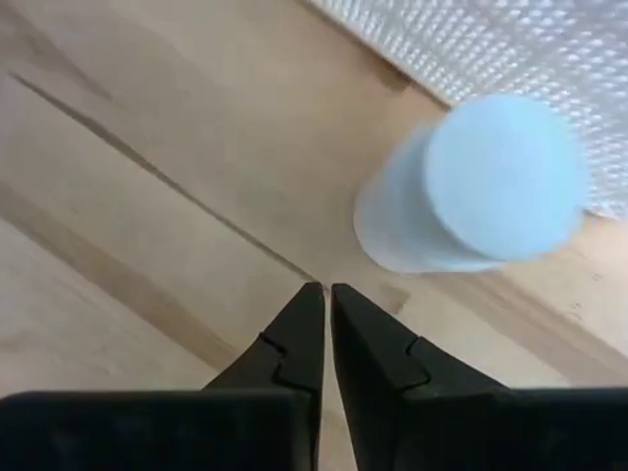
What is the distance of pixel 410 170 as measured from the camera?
3.83 inches

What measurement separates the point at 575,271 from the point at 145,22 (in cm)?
18.8

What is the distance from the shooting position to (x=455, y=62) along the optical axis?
137mm

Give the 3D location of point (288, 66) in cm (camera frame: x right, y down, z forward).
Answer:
(-1.0, -6.5, 16.2)

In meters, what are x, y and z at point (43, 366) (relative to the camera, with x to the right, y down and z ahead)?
(-0.094, 0.046, 0.142)

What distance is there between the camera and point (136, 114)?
0.156m

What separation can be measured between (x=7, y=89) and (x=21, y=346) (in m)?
0.094

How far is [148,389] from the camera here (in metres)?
0.146

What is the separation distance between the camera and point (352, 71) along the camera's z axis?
16.4 centimetres

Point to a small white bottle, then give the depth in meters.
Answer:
(475, 183), 0.089 meters

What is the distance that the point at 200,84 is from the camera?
0.521 feet

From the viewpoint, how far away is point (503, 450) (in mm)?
38

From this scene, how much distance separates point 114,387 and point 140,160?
0.081 meters

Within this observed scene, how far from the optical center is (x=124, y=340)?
0.478ft

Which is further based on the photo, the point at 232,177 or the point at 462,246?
the point at 232,177

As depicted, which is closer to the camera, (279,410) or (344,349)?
(279,410)

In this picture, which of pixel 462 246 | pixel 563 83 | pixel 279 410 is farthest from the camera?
pixel 563 83

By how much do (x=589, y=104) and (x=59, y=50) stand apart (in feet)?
0.584
